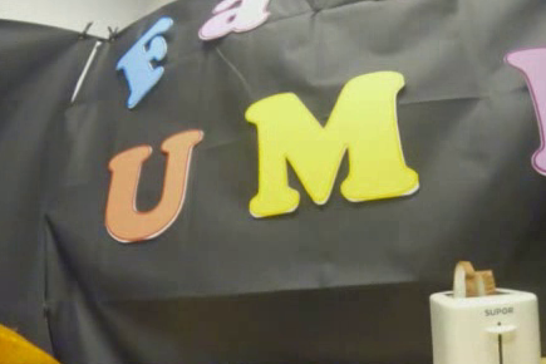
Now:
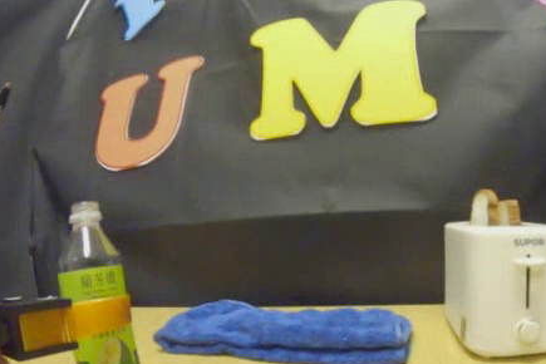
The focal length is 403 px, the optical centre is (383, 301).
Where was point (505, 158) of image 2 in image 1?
[484, 226]
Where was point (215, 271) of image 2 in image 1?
[222, 340]
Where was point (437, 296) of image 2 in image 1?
[426, 361]
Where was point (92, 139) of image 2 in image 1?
[102, 210]
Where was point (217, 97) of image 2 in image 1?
[217, 172]
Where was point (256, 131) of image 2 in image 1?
[255, 208]
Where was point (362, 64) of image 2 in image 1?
[348, 141]
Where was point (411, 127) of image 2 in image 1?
[396, 201]
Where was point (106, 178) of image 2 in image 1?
[116, 250]
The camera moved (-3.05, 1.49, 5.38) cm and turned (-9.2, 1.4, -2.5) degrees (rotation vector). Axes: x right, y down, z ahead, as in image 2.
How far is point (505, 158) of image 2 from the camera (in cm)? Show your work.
In image 1: (484, 226)
Lens distortion: too large to triangulate
Depth by eye ≈ 62.1 cm
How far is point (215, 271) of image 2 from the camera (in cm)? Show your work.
In image 1: (222, 340)
Lens distortion: too large to triangulate
Depth by eye ≈ 77.8 cm
